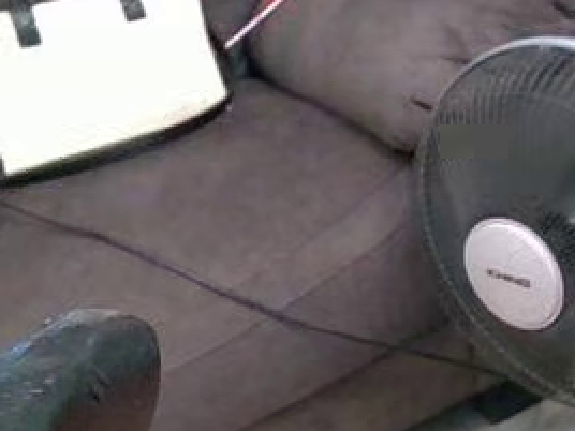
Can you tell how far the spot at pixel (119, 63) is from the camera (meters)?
1.092 meters
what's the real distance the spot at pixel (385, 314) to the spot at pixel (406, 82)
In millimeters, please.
238 millimeters
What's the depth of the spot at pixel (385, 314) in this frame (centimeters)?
89.8 centimeters
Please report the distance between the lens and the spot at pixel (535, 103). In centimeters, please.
69.8 centimeters
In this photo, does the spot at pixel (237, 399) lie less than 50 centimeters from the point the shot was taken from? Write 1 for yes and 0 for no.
0
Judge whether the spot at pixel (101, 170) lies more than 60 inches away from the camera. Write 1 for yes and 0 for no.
0
